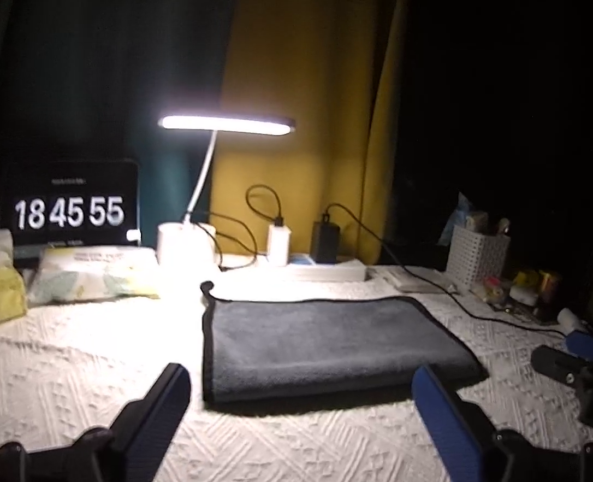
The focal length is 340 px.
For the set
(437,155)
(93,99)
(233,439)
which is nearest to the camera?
(233,439)

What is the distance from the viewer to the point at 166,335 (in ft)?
1.086

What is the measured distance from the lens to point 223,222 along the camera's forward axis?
0.583 meters

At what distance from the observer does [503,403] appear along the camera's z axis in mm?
269

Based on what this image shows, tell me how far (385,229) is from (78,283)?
0.547 meters

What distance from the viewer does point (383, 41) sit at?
19.73 inches

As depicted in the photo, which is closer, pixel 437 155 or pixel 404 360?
pixel 404 360

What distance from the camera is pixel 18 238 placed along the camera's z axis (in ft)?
1.259

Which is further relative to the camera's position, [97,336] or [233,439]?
[97,336]

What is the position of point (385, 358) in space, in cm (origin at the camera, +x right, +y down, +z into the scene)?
(8.7, 11.4, 30.5)

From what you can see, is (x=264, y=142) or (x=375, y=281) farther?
(x=375, y=281)

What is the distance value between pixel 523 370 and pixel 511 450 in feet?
1.198

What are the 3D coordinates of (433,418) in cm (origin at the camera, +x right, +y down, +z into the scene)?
(4.3, 5.4, 8.7)

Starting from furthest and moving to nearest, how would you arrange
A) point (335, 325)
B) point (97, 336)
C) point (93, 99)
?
1. point (93, 99)
2. point (335, 325)
3. point (97, 336)

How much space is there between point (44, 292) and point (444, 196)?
2.369 ft

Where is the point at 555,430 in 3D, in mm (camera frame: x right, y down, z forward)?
(262, 179, 219)

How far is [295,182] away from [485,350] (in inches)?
15.78

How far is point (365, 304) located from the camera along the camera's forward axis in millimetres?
461

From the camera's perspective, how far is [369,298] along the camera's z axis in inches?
19.94

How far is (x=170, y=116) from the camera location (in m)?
0.307

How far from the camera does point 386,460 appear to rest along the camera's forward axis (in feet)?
0.671

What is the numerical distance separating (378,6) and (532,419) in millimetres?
640

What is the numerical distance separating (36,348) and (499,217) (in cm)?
89.3
